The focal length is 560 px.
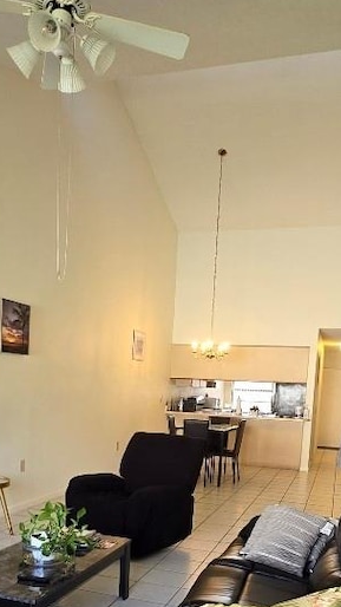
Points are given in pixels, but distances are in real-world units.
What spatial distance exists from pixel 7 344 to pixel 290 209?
214 inches

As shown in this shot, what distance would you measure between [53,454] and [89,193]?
3.00 meters

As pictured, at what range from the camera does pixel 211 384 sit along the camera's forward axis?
32.5 feet

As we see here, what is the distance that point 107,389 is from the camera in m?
7.29

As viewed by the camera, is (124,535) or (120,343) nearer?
(124,535)

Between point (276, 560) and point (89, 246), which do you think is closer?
point (276, 560)

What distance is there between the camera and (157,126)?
26.6ft

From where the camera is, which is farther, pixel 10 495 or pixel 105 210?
pixel 105 210

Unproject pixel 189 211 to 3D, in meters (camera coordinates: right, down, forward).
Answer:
(0.30, -1.35, 9.68)

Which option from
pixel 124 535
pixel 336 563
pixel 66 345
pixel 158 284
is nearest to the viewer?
pixel 336 563

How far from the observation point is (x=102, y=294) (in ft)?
23.4

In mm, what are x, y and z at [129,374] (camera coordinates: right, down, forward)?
(-595, 1057, 7996)

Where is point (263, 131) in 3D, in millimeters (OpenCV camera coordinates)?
(1155, -2013, 7735)

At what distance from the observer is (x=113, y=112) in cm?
753

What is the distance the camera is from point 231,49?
4041 mm

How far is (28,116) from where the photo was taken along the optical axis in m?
5.67

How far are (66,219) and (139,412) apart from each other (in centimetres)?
328

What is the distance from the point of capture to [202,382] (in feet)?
32.5

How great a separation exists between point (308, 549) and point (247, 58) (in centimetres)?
317

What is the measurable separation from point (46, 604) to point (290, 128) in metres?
6.63

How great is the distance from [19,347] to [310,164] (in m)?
4.91

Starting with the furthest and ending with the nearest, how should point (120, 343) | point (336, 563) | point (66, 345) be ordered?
1. point (120, 343)
2. point (66, 345)
3. point (336, 563)

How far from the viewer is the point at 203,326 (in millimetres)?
9831
